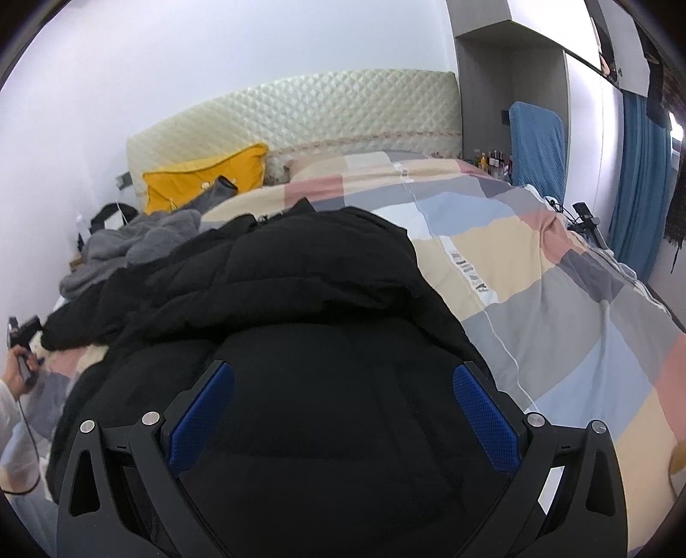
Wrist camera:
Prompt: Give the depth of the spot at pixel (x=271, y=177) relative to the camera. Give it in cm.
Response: 111.0 cm

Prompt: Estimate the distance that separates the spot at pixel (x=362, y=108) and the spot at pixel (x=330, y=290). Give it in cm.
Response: 107.2 cm

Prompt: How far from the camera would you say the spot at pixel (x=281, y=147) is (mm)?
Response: 1051 mm

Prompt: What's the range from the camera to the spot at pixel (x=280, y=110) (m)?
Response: 0.968 m

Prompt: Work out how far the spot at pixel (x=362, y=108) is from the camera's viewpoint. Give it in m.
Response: 0.986 m

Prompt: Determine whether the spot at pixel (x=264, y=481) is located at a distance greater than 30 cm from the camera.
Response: no

